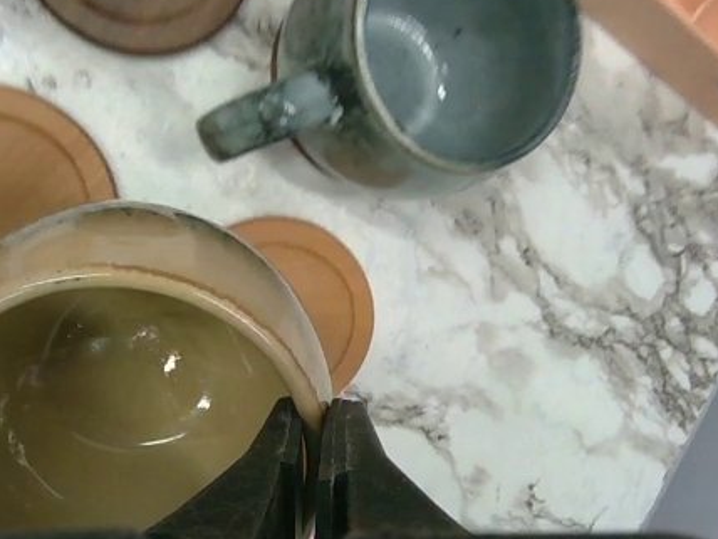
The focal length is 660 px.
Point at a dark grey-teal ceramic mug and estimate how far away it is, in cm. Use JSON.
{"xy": [431, 42], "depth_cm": 27.6}
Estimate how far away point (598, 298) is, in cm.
34.9
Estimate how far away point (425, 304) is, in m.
0.317
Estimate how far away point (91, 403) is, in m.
0.173
